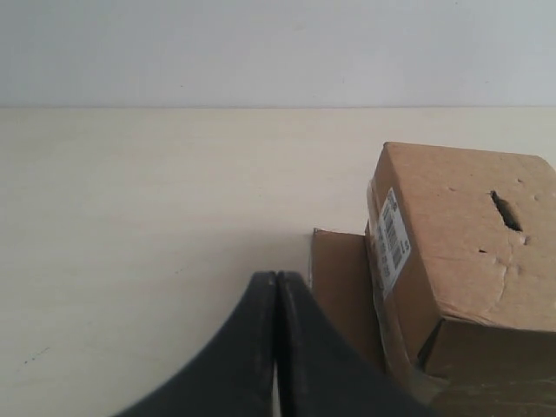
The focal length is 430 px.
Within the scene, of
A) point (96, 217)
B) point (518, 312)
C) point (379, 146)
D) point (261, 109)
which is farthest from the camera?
point (261, 109)

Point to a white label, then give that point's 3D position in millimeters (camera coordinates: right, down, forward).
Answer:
[393,233], at (81, 31, 298)

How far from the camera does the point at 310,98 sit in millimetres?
677

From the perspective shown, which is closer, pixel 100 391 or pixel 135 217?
pixel 100 391

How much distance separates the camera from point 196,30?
59.2cm

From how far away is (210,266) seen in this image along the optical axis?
380mm

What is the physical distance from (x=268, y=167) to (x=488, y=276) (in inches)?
12.76

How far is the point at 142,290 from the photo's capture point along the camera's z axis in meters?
0.353

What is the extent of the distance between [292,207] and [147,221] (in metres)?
0.150

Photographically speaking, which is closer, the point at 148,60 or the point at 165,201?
the point at 165,201

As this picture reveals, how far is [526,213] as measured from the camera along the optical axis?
0.288 m

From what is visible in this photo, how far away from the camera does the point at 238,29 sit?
59.9cm

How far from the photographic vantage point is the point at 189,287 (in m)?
0.358

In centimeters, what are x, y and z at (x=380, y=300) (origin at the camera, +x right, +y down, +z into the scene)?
(7.4, 7.8, 30.2)

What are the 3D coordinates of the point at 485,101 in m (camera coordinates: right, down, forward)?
(0.351, -0.147, 0.724)

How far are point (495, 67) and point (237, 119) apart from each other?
421 mm

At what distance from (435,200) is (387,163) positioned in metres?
0.059

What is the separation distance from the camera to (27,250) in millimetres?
384

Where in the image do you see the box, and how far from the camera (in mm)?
(460, 261), 246 mm
